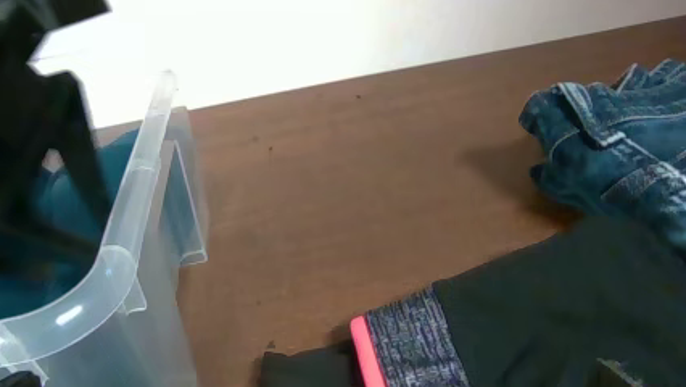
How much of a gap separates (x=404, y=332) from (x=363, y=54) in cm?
41.7

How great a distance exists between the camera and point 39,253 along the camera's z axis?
0.165 metres

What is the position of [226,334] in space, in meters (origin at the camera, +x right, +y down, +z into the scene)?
(-0.070, 0.084, 0.305)

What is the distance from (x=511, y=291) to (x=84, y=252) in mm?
189

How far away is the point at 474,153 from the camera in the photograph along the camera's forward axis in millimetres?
447

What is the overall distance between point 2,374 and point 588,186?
0.310 m

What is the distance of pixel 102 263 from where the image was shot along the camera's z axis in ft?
0.515

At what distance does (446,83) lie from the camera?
57.3cm

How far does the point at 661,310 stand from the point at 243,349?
20.7 cm

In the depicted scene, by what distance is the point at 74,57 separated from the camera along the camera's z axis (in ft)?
1.778

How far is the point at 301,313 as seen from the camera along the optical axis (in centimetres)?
31.4

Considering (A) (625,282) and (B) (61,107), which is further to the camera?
(A) (625,282)

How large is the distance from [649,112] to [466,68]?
26.9 cm

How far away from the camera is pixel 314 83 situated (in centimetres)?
61.1

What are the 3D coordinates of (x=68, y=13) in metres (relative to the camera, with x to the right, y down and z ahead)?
(-0.112, -0.073, 0.204)

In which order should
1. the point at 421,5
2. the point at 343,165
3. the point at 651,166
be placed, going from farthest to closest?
the point at 421,5
the point at 343,165
the point at 651,166

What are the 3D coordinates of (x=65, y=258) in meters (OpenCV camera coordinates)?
(-0.098, 0.023, 0.176)

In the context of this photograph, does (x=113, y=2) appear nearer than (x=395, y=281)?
No

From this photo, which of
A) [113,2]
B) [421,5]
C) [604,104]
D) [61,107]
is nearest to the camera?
[61,107]

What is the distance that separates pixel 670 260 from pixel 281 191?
0.887 feet

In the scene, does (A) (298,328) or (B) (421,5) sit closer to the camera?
(A) (298,328)

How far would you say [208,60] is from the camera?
57.2 centimetres

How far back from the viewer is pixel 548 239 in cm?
26.8
